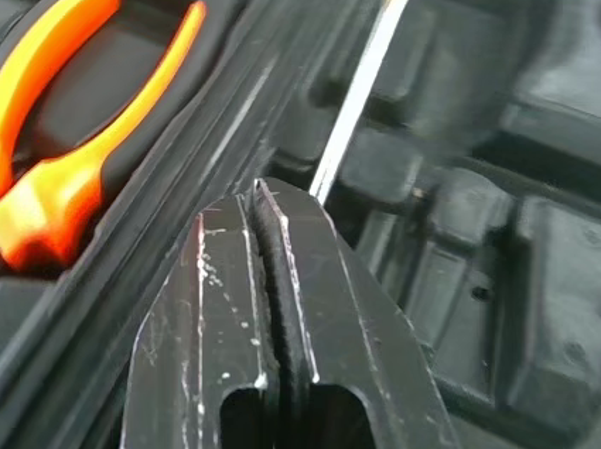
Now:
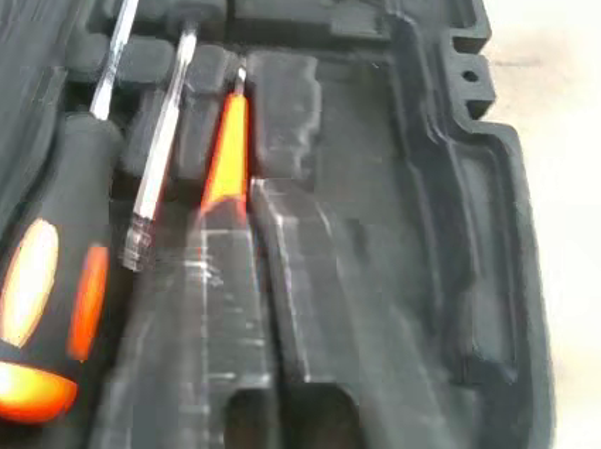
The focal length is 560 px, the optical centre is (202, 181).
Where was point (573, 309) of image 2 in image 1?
out of view
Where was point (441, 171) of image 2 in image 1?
out of view
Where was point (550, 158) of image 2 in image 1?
out of view
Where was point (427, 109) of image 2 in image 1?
out of view
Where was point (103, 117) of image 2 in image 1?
hidden
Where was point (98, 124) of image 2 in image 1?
hidden
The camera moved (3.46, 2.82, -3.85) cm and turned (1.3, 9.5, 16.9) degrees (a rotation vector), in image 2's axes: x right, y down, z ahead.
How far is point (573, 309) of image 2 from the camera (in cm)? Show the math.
Match in image 1: out of view, so can't triangulate
Estimated depth ≈ 14.9 cm
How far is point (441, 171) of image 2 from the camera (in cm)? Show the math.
Match in image 1: out of view, so can't triangulate
Estimated depth ≈ 15.2 cm
